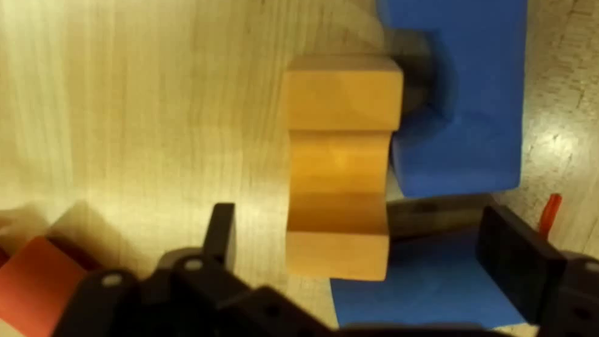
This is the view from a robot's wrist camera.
The spot at pixel [54, 23] or the dark blue notched block located at [471, 87]: which one is nearer the camera?
The dark blue notched block located at [471, 87]
In terms of depth, which comes first from the camera: the blue cylinder located at [422, 286] or the spot at pixel [202, 252]?
The spot at pixel [202, 252]
Please report the distance between the lens and the cream block located at [338, 177].
0.166 m
In this picture, how far from the camera is the spot at pixel [418, 177]?
0.156 m
